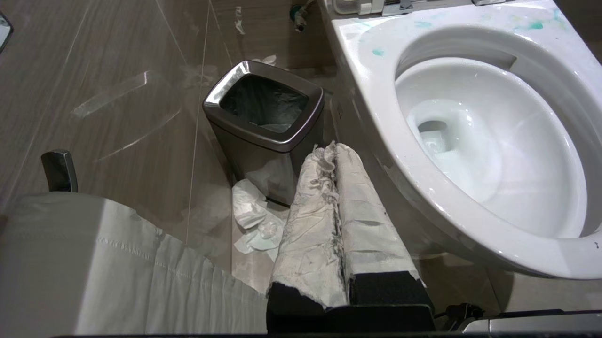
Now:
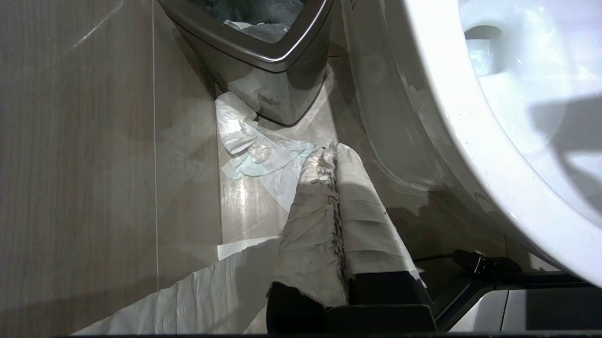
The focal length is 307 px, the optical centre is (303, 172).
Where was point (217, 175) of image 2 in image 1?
[229, 250]
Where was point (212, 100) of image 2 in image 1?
[230, 187]
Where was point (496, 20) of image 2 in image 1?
[440, 116]
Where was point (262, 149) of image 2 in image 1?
[270, 225]
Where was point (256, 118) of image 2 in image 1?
[265, 200]
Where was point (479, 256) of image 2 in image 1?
[466, 304]
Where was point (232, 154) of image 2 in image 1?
[244, 230]
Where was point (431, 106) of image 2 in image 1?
[386, 154]
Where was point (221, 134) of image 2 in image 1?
[235, 214]
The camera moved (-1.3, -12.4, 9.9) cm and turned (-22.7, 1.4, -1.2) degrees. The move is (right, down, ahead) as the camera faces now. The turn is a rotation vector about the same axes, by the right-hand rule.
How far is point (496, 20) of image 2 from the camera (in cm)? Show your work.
Match in image 1: (440, 116)
Lens distortion: small
Without the rotation = (440, 116) rotated by (22.7, -1.4, 1.2) degrees = (456, -22)
Disparity in y = -22 − 20 = -42 px
Pixels from centre = -22 − 172 = -194 px
Depth = (focal length × move down − pixels from centre × move ahead) ÷ disparity = (307 × (-12.4) − (-194) × 9.9) ÷ (-42) = (-3806.8 − (-1920.6)) ÷ (-42) = -1886.2 ÷ (-42) = 44.9 cm
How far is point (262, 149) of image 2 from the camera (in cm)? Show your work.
Match in image 1: (270, 225)
Lens distortion: small
Without the rotation = (270, 225) rotated by (22.7, -1.4, 1.2) degrees = (262, 101)
Disparity in y = 101 − 149 = -48 px
Pixels from centre = 101 − 172 = -71 px
Depth = (focal length × move down − pixels from centre × move ahead) ÷ disparity = (307 × (-12.4) − (-71) × 9.9) ÷ (-48) = (-3806.8 − (-702.9)) ÷ (-48) = -3103.9 ÷ (-48) = 64.7 cm
